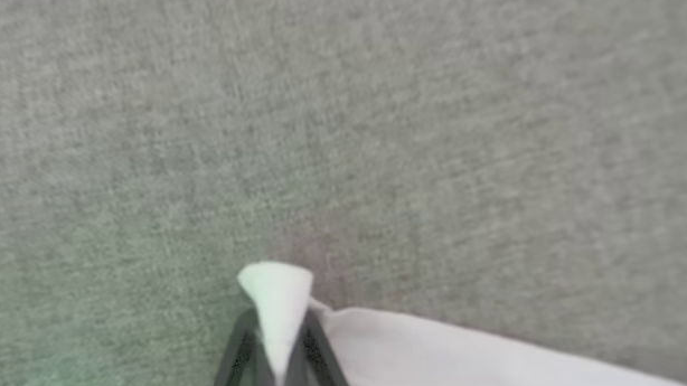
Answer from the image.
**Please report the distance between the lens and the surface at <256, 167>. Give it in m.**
Roughly 0.100 m.

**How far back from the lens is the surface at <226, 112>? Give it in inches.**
Depth: 4.0 in.

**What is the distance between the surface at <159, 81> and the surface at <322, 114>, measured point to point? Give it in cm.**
My estimate is 3.2 cm.

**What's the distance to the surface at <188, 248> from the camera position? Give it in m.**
It's about 0.094 m away.

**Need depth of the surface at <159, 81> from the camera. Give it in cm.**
Looks like 10.3 cm.

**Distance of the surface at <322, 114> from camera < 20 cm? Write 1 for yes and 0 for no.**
1

